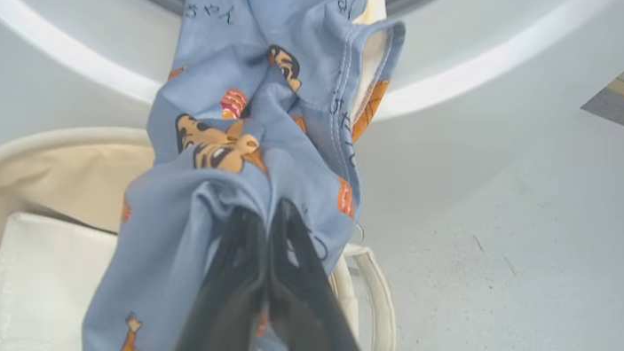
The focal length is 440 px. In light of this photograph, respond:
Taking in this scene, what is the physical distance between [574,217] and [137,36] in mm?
936

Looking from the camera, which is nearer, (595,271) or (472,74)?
(472,74)

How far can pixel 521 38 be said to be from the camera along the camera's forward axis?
12.85 inches

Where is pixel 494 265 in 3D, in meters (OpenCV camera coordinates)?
(0.311, 0.154, 0.775)

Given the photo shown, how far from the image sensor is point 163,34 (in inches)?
12.94

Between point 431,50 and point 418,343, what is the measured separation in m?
0.44

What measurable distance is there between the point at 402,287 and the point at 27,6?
58.0 centimetres

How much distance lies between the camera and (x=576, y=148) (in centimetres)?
110.3

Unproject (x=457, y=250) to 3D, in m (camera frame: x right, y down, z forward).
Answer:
(0.243, 0.126, 0.759)

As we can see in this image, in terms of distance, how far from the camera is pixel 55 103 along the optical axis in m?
0.35

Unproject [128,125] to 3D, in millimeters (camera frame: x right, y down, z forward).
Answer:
(-163, -44, 374)

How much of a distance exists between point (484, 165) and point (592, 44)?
14.3cm

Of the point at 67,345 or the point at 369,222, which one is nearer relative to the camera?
the point at 67,345

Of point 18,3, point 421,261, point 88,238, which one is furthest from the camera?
point 421,261

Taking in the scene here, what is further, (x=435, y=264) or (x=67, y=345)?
(x=435, y=264)

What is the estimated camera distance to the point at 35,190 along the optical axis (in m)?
0.36

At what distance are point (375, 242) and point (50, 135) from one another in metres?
0.38

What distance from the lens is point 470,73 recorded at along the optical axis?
0.35 metres

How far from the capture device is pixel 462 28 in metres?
0.33

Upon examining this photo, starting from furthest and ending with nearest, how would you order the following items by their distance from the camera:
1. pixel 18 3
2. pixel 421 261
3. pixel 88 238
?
pixel 421 261 > pixel 88 238 > pixel 18 3

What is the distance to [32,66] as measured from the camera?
1.062ft

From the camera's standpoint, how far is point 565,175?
3.348 feet

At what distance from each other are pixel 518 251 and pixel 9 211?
0.79m
